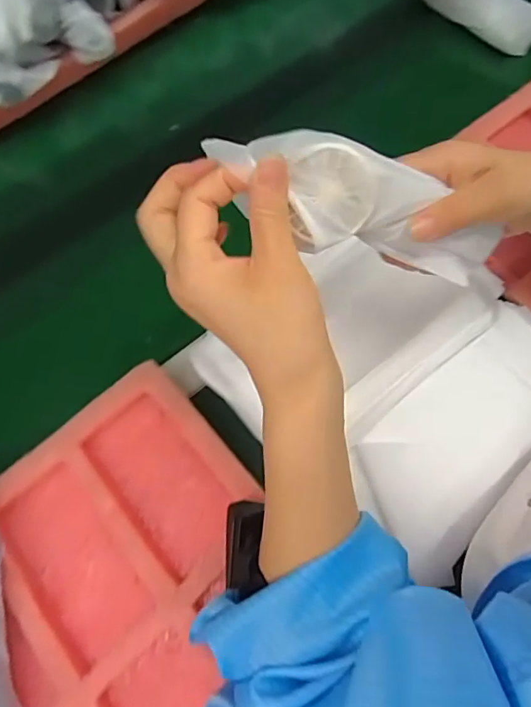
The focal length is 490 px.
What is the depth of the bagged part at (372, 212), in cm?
27.5
